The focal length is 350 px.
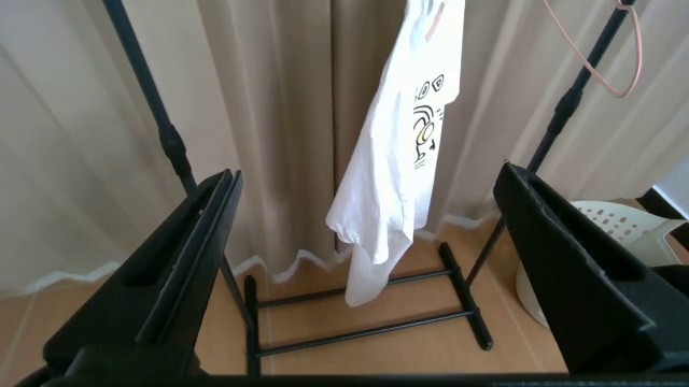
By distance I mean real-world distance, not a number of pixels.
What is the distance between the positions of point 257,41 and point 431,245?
1020 mm

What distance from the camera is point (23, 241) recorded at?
3.443 feet

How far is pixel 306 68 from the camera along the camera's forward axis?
30.34 inches

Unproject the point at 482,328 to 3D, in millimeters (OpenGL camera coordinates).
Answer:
(461, -444, -1151)

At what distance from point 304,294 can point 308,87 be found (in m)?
0.766

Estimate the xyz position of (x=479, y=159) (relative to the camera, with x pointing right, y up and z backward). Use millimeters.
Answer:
(463, 114, -1189)

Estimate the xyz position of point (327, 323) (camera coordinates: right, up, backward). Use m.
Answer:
(-0.049, -0.443, -1.201)

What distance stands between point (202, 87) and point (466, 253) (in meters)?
1.115

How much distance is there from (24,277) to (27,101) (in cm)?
77.7

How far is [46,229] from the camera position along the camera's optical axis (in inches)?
40.82

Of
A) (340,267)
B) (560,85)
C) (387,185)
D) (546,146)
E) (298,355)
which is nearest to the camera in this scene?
(387,185)

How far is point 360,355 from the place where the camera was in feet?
3.711

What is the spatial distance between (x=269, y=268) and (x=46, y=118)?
0.763 m

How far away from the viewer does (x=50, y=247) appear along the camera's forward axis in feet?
3.616

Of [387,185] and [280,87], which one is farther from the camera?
[280,87]

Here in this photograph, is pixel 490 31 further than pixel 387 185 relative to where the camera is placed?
Yes

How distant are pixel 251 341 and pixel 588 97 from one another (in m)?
1.265

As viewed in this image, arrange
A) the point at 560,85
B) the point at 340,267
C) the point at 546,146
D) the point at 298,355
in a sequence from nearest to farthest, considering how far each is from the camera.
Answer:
the point at 546,146, the point at 560,85, the point at 298,355, the point at 340,267

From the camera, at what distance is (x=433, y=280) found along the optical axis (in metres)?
1.307

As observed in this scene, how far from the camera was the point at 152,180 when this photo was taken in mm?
952

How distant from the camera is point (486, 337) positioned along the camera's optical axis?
1.133 m

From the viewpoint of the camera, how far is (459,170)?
3.674 feet
